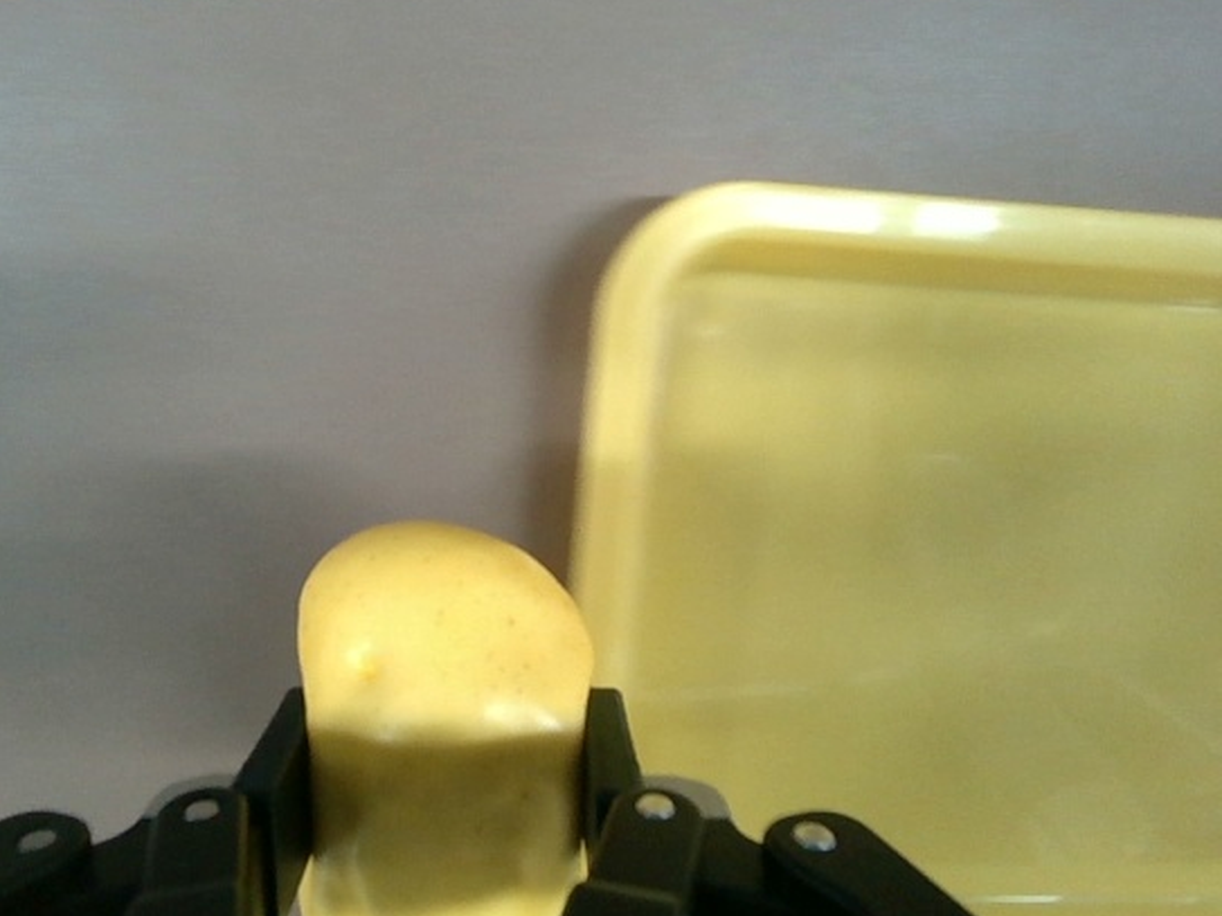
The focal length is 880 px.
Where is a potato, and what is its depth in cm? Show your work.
Position in the image: (442, 669)
Edges: (309, 748), (581, 748)
Size in the image = 581 − 309 = 272 px
Actual size ≈ 4.5 cm
Distance = focal length × actual size ÷ size in the image = 880 × 4.5 ÷ 272 = 14.6 cm
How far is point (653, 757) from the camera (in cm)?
29.6
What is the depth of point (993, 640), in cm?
29.3
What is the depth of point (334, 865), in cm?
14.4
